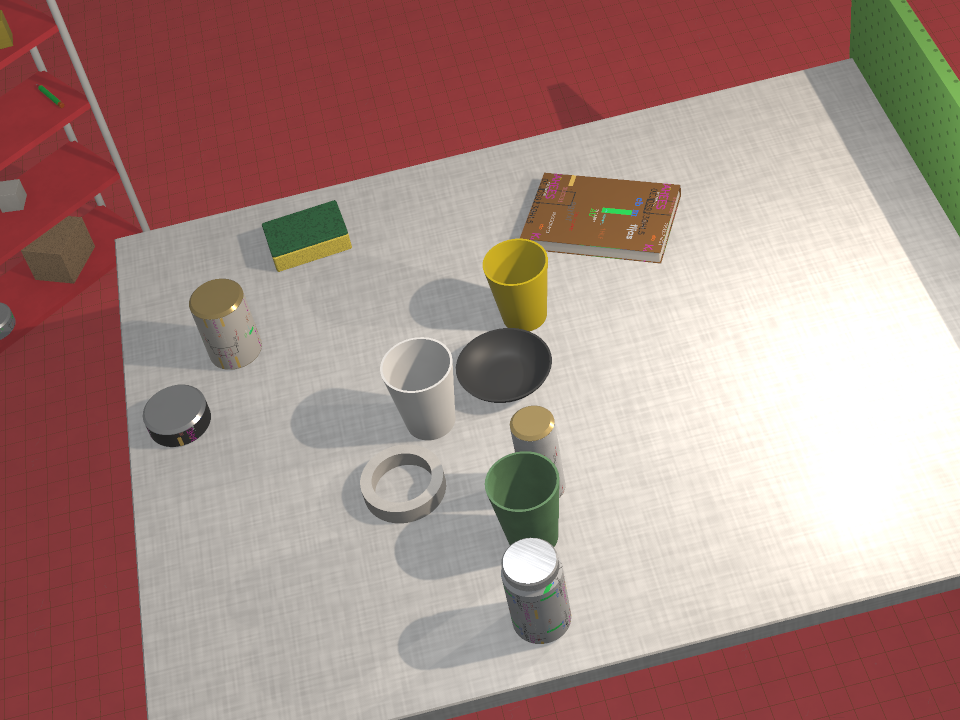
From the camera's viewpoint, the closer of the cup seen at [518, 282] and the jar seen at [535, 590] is the jar.
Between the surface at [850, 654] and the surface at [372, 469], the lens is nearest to the surface at [372, 469].
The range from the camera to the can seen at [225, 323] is 2.11 metres.
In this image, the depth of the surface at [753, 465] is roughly 1.95 metres.
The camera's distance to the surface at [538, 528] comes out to 1.85 metres.
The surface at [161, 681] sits 1.87 metres from the camera.
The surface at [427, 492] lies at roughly 1.96 metres from the camera.
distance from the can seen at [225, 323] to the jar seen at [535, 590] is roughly 0.62 metres
